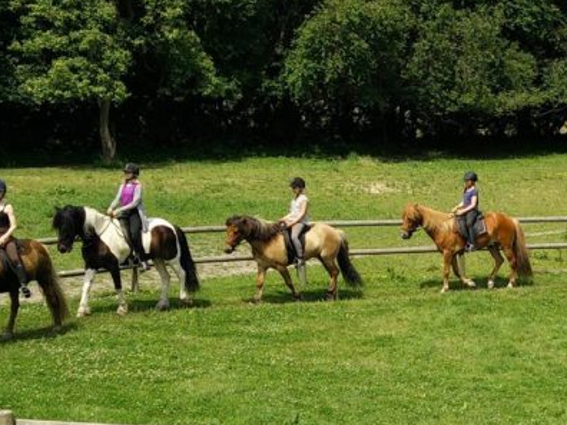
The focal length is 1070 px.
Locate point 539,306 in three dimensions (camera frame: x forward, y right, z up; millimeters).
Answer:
(17701, 4295, -1585)

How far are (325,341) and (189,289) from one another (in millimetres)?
4045

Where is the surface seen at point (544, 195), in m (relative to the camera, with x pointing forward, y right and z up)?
(38.94, 9.63, 0.65)

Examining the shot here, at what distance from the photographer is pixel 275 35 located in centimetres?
5595

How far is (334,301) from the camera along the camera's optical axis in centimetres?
1873

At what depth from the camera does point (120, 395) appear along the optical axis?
41.1 feet

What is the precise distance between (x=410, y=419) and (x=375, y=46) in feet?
134

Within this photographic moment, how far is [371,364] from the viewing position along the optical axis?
14.1m

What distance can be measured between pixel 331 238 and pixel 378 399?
7.09 m

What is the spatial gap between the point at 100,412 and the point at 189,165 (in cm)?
3635

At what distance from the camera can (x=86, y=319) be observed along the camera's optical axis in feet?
56.2

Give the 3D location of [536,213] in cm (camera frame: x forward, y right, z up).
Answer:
(3376, 807, -4)

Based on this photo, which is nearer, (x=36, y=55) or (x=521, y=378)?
(x=521, y=378)

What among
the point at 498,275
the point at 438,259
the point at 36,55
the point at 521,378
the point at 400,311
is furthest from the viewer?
the point at 36,55

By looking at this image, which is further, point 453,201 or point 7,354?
point 453,201

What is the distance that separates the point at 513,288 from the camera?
19765mm

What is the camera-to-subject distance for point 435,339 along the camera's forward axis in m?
15.4

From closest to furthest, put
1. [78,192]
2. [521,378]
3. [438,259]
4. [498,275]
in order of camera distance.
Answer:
[521,378]
[498,275]
[438,259]
[78,192]

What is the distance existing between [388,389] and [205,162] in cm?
3697

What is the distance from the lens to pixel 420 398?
12.4 metres

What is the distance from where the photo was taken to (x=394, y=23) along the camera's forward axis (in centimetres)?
5113

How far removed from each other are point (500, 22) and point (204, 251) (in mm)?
32602

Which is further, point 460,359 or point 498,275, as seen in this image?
point 498,275
